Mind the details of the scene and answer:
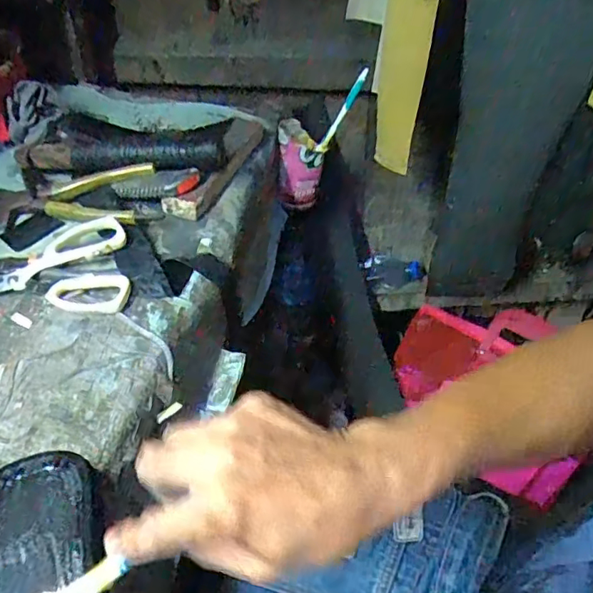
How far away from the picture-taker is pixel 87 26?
2.451ft

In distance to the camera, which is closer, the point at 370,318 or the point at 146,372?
the point at 146,372

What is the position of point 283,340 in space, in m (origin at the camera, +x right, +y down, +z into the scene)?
(-0.026, 0.087, 1.078)

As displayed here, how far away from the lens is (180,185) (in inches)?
21.92

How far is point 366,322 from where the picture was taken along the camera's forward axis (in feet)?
3.436

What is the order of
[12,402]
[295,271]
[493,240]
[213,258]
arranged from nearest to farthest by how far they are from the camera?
[12,402], [213,258], [493,240], [295,271]

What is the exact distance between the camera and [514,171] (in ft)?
2.420

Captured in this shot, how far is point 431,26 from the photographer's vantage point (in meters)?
0.616

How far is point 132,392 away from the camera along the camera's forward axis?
1.441ft

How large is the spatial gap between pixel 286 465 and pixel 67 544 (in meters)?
0.154

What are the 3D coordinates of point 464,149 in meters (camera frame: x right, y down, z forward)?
(0.223, -0.195, 0.747)

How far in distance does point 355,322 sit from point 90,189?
0.605 m

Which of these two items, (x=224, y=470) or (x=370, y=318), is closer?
(x=224, y=470)

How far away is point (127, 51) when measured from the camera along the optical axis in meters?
0.802

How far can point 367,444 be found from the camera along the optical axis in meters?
0.300

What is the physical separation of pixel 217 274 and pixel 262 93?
1.276ft

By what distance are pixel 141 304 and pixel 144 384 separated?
83 mm

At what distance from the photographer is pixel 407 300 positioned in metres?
1.017

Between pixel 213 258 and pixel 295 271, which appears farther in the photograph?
pixel 295 271

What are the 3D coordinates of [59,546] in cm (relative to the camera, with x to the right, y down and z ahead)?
(-14.2, 15.1, 31.5)

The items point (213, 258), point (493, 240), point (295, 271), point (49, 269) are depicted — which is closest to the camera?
point (49, 269)

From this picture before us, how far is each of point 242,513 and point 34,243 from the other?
0.412 metres

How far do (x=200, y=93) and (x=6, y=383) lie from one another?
22.36 inches
